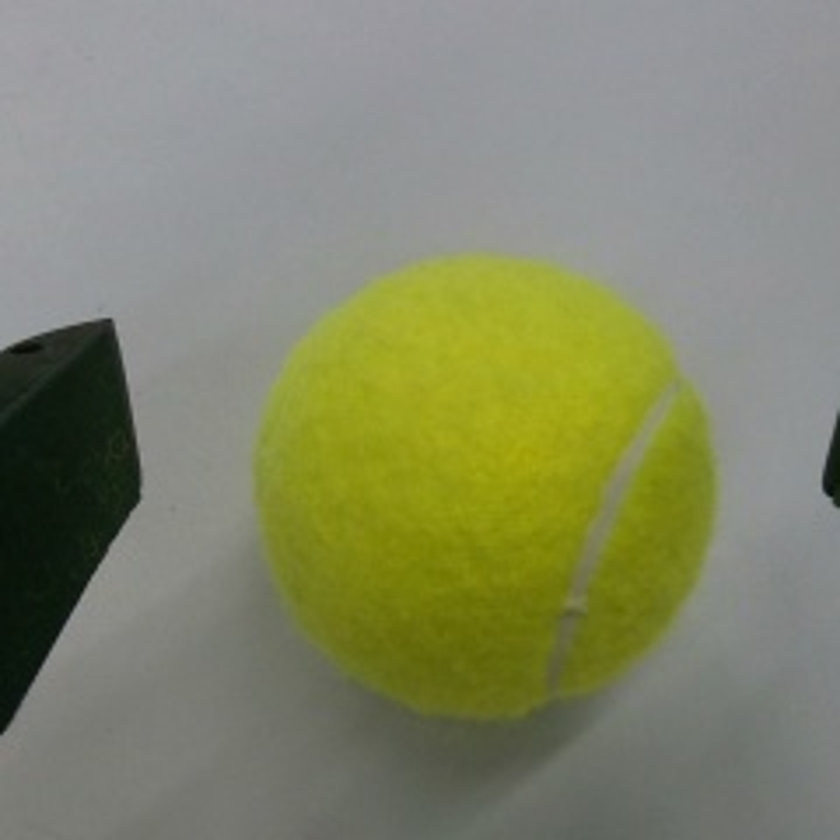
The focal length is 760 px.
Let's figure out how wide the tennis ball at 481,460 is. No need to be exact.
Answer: 0.06 meters
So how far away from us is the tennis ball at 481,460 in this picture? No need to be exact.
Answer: 0.08 meters
